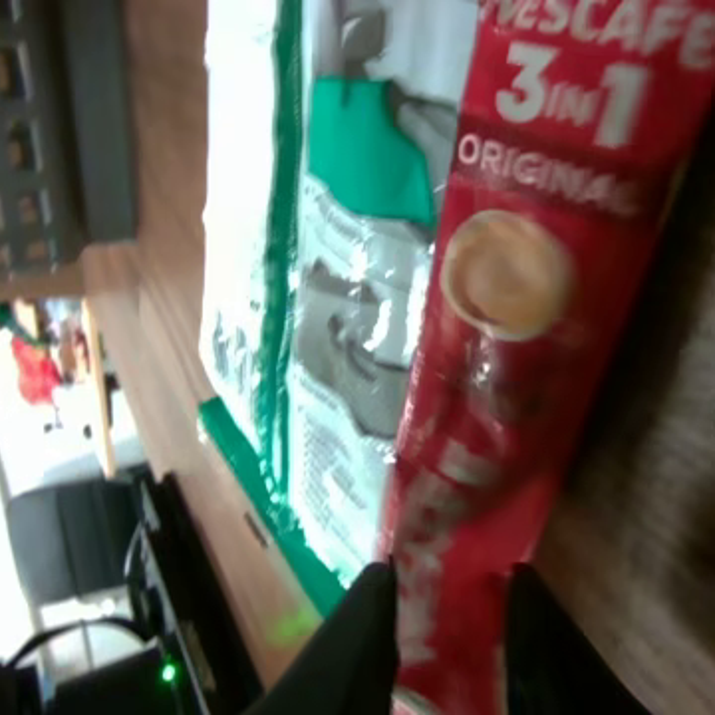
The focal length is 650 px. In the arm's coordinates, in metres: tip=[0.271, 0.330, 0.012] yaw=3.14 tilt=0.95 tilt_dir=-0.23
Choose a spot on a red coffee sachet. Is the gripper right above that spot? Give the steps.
Red coffee sachet: pixel (507, 279)
Where the gripper would land: (566, 543)
Offset right in the picture ≈ 0.005 m (as if seen from straight overhead; perspective puts the point's pixel left of the landing spot)
Offset up in the picture ≈ 0.046 m
Picture right, in the arm's axes = (cos(yaw), sin(yaw)) = (cos(3.14), sin(3.14)) = (-1.000, 0.002)
Picture up, in the arm's axes = (-sin(yaw), cos(yaw)) = (-0.002, -1.000)
Move = offset right × picture right + offset up × picture up = 0.005 × (-1.000, 0.002) + 0.046 × (-0.002, -1.000) = (-0.005, -0.046) m
New position = tip + move = (0.271, 0.330) + (-0.005, -0.046) = (0.266, 0.284) m
Length of the move = √((-0.005)² + (-0.046)²) = 0.046 m
Lined up (within 0.02 m)? 0.046 ≥ 0.02, so no
